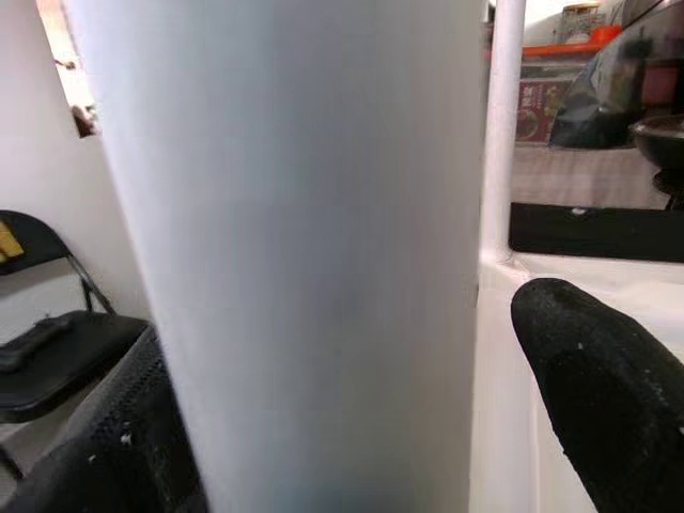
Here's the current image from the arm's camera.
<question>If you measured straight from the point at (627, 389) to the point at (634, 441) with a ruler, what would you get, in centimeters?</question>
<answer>Approximately 0.8 cm.</answer>
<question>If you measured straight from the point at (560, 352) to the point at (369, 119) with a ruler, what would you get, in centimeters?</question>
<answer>Approximately 5.7 cm.</answer>
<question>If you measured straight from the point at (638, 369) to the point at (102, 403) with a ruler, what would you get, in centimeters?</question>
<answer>Approximately 7.8 cm.</answer>
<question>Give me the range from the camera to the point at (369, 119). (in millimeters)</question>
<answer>Somewhere near 50 mm.</answer>
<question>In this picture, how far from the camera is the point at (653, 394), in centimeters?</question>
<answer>Close to 6.0 cm.</answer>
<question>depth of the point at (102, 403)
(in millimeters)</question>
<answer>Close to 62 mm.</answer>
